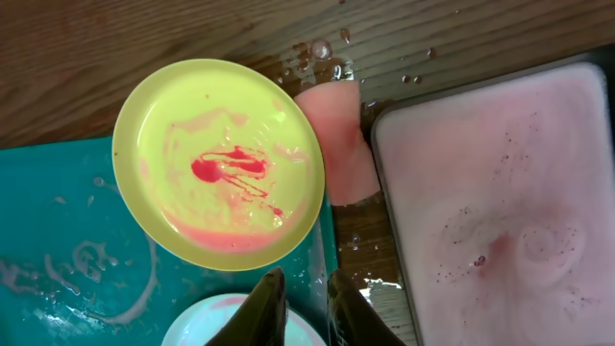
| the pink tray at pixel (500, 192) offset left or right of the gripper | right by 16.2 cm |
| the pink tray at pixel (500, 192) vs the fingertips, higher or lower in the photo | higher |
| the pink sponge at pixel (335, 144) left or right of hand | right |
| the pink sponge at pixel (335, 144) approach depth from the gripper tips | 16.2 cm |
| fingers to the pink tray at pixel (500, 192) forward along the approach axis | 15.8 cm |
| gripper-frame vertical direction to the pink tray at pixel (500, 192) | down |
